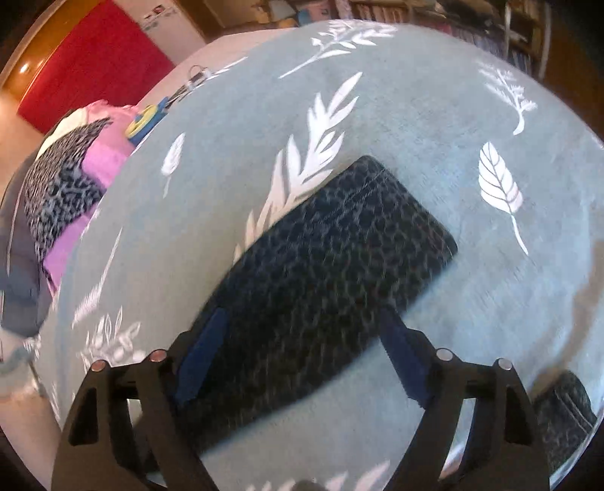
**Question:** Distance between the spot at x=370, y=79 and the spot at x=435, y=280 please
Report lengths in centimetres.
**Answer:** 23.4

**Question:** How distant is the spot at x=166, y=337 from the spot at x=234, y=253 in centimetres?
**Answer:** 12.6

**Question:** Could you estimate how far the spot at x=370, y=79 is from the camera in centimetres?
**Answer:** 21.5

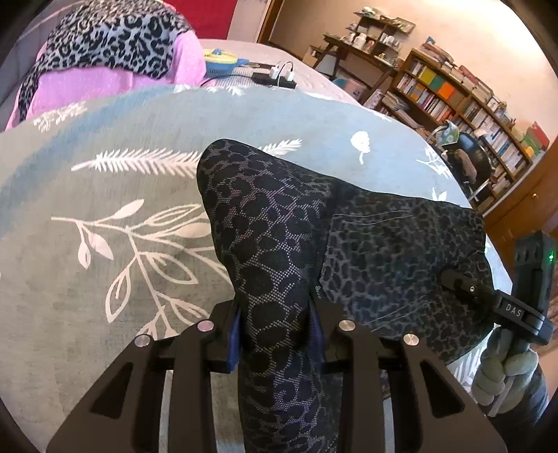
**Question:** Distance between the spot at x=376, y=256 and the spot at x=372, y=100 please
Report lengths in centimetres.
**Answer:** 252.3

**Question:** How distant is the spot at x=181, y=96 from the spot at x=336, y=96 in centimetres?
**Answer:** 113.4

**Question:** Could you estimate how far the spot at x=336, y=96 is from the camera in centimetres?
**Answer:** 107.7

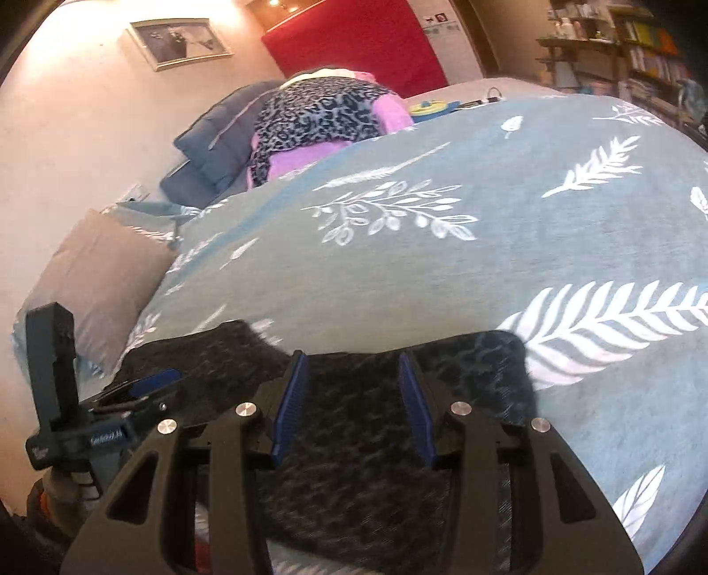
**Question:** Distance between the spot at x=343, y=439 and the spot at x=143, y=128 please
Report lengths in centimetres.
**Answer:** 172.2

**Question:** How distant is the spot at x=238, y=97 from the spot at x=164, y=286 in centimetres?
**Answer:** 155.1

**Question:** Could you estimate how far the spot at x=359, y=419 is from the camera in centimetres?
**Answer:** 17.2

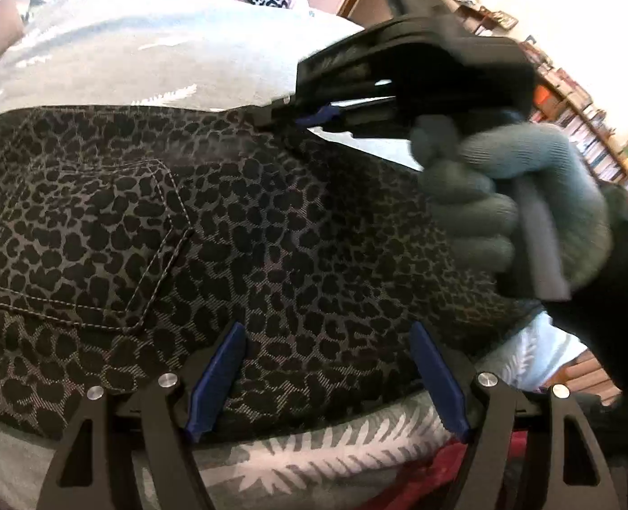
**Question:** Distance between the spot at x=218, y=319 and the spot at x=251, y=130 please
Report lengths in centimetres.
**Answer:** 12.8

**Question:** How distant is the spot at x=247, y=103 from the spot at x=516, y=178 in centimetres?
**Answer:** 23.4

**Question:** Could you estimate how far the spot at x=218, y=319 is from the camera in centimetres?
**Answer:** 11.4

